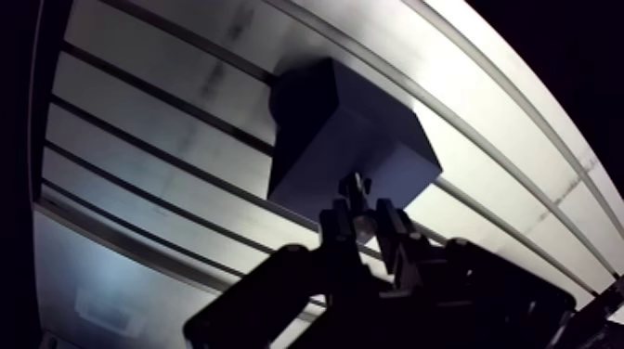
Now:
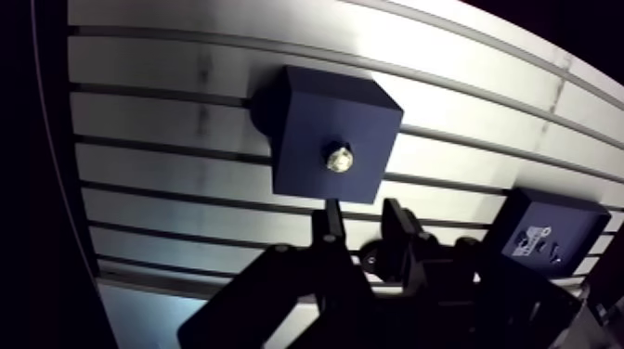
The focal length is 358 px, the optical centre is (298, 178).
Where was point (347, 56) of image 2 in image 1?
[397, 72]
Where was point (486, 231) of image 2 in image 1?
hidden
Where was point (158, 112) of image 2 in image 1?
[167, 51]
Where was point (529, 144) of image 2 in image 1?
[523, 225]
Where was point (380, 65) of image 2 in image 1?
[423, 94]
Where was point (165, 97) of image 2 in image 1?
[182, 38]
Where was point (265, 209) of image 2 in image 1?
[237, 194]
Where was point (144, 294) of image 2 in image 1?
[80, 237]
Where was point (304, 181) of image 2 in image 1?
[308, 194]
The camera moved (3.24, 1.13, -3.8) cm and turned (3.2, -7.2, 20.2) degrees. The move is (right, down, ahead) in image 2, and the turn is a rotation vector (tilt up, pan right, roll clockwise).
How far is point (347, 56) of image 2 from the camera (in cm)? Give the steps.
Same point in image 1: (397, 72)
Lens distortion: too large to triangulate
Depth ≈ 27.3 cm
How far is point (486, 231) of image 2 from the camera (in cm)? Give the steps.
Same point in image 1: hidden, so can't triangulate
Depth ≈ 38.7 cm
